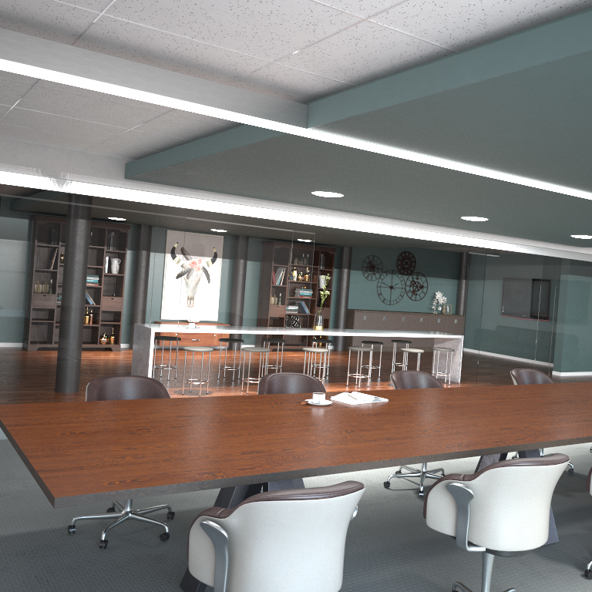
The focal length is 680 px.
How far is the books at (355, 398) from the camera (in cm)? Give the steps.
Opposite edges: (330, 398), (387, 398)
True span ≈ 31.8 cm
Span in the image = 387 - 330 = 57 px
Depth = focal length · true span / span in the image = 680 · 31.8 / 57 = 379.4 cm
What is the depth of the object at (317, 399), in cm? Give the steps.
Opposite edges: (303, 401), (331, 403)
True span ≈ 14.8 cm
Span in the image = √((331 - 303)² + (403 - 401)²) = 28 px
Depth = focal length · true span / span in the image = 680 · 14.8 / 28 = 359.4 cm
